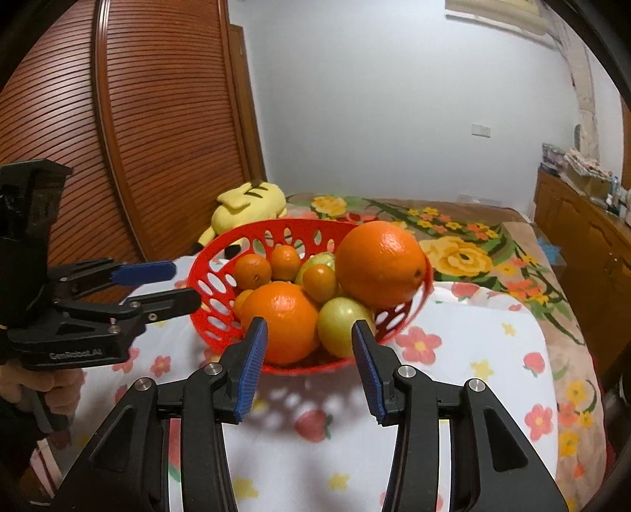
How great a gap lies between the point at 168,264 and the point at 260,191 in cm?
97.6

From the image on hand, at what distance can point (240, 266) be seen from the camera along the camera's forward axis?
27.5 centimetres

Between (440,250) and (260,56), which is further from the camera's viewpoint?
(260,56)

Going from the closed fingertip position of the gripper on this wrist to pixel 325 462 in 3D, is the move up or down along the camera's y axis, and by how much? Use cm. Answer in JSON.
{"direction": "down", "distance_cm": 13.4}

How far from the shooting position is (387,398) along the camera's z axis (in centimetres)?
6.7

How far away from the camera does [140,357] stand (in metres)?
0.257

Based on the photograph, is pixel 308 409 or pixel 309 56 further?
pixel 309 56

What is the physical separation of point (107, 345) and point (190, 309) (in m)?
0.066

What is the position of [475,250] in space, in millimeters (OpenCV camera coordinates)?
(663, -40, 810)

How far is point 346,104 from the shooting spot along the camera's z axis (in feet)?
5.339

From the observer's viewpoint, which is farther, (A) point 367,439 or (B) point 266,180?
(B) point 266,180

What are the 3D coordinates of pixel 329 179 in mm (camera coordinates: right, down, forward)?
(179, -722, 2073)

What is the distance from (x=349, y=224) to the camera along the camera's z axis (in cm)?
31.7

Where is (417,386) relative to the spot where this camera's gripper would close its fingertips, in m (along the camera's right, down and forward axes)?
(0.035, 0.005, -0.062)

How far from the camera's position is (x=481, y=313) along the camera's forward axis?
258mm

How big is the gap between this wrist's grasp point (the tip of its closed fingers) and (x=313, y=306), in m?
0.083

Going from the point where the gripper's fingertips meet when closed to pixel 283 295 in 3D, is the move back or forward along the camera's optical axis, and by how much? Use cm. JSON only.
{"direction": "forward", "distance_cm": 7.9}

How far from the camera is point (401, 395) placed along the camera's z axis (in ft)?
0.225

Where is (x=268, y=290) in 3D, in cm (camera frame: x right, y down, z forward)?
(-3.7, 2.6, 21.4)

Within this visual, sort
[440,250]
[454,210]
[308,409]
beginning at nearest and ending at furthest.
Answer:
[308,409]
[440,250]
[454,210]

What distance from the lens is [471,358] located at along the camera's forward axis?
210 mm

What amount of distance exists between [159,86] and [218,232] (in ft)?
2.229

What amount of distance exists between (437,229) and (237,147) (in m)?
1.047

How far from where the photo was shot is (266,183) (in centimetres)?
115.0

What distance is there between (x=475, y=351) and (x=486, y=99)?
6.425ft

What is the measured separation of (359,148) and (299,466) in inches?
79.95

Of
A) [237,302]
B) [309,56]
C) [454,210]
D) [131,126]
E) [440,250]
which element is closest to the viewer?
[237,302]
